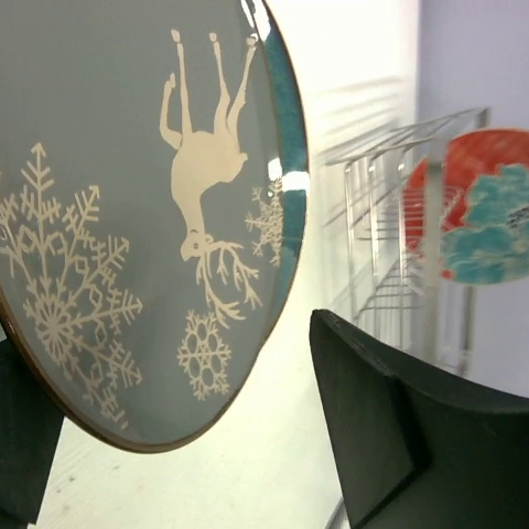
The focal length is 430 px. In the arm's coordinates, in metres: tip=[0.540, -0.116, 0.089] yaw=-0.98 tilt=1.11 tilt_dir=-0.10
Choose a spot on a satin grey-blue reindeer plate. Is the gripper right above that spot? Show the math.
Satin grey-blue reindeer plate: at (126, 135)
Where the gripper would land: (127, 305)
Offset right in the image ≈ 0.001 m
Offset up in the image ≈ 0.066 m
Image right, in the arm's axes = (cos(yaw), sin(yaw)) = (cos(-0.98), sin(-0.98)) = (0.557, -0.830)
Image up, in the arm's axes = (-sin(yaw), cos(yaw)) = (0.830, 0.557)
Move = offset right × image right + offset up × image up = 0.001 × (0.557, -0.830) + 0.066 × (0.830, 0.557) = (0.055, 0.036) m
Goal = tip + move = (0.540, -0.116) + (0.055, 0.036) = (0.595, -0.080) m
Distance to move = √(0.055² + 0.036²) = 0.066 m
Lined up (within 0.02 m)? 0.066 ≥ 0.02, so no
